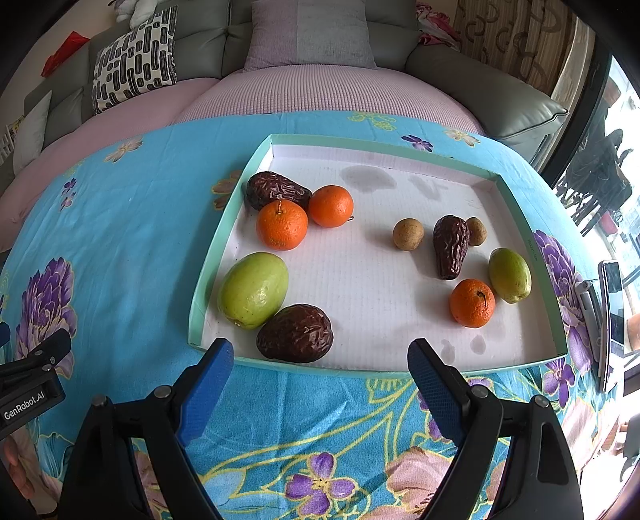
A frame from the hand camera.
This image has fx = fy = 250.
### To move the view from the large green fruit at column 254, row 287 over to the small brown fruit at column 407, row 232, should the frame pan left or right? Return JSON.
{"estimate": "right"}

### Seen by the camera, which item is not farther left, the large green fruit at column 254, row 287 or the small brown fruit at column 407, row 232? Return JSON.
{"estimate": "the small brown fruit"}

